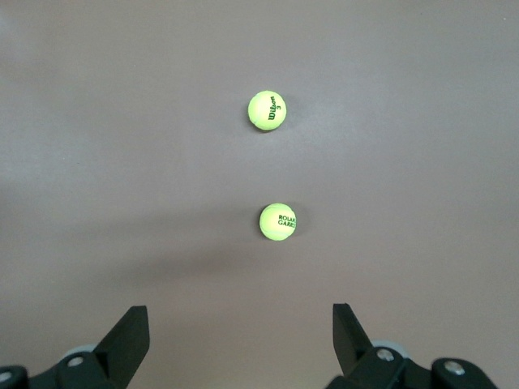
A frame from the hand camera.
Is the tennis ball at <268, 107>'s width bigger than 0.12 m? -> no
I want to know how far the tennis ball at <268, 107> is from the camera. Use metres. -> 0.539 m
